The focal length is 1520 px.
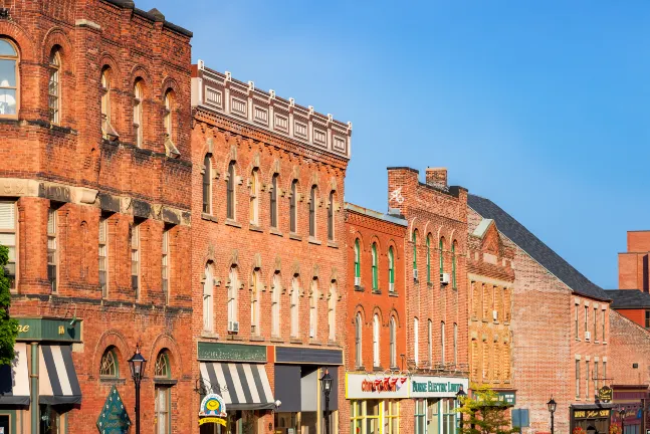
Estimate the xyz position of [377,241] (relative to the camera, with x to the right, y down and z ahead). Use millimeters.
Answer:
(2098, 989, 61094)

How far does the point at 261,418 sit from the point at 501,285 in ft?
94.6

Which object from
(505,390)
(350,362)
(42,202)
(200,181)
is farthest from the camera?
(505,390)

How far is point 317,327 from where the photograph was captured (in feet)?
183

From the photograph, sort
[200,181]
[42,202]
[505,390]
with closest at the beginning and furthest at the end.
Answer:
[42,202], [200,181], [505,390]

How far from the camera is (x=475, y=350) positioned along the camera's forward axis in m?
73.3

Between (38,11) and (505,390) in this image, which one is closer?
(38,11)

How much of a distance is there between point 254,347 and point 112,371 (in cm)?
932

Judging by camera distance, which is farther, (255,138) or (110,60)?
(255,138)

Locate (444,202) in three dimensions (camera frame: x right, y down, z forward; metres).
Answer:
(5.44, -0.66, 69.25)

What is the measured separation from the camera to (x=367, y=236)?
60250 mm

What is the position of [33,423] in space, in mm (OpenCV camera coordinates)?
(-7243, 5132, 37812)

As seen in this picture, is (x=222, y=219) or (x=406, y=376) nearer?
(x=222, y=219)

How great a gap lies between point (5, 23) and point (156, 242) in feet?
28.2

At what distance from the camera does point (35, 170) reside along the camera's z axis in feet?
126

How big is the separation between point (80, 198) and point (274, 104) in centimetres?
1383

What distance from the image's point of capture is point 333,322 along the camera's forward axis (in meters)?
57.4

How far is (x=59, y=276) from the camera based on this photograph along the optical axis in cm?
3928

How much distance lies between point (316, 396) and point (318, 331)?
2544mm

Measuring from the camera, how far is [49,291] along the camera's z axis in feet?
127

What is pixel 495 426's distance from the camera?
6550cm

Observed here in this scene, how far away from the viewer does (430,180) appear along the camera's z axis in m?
74.1

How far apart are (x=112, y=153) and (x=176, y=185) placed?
12.6 feet
